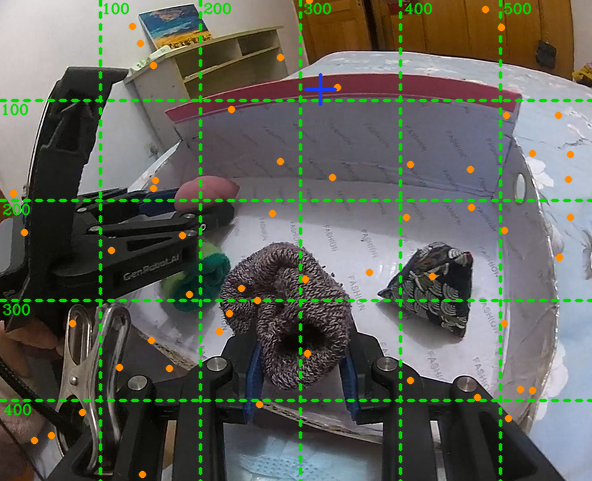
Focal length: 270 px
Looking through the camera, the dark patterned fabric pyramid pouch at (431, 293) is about 11 centimeters away.
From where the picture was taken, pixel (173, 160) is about 23 centimeters away.
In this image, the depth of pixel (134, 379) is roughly 6 centimeters.
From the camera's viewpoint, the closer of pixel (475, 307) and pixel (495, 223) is pixel (475, 307).
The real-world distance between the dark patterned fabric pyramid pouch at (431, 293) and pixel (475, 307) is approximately 4 centimeters.
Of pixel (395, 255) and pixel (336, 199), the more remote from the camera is pixel (336, 199).
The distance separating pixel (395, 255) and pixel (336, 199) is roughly 7 centimeters.
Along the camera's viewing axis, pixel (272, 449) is 8 centimeters out.
